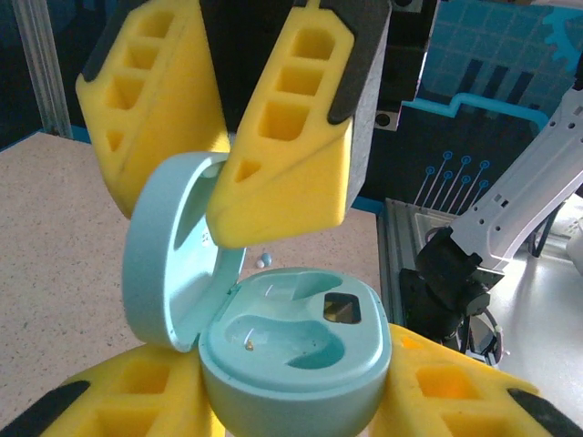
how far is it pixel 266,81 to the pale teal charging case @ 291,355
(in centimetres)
Roughly 6.1 cm.
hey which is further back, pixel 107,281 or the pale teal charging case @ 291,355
Pixel 107,281 is the farther one.
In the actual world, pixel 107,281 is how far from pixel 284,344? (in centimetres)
My estimate is 46.0 cm.
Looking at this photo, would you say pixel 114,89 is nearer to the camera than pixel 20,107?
yes
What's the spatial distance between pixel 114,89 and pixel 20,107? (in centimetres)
About 78.2 cm, straight-line.
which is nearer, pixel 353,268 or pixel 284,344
Closer: pixel 284,344
